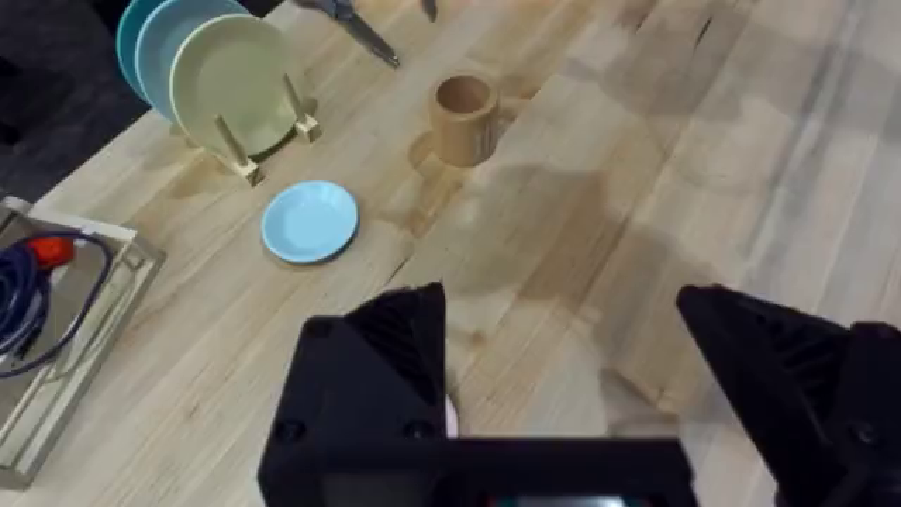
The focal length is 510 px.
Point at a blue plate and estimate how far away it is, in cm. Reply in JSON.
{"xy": [311, 217], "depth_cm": 43.3}
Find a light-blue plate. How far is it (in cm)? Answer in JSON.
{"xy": [171, 34], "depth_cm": 40.6}
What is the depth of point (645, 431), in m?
0.342
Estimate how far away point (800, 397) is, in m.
0.115
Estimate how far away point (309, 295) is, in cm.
40.1
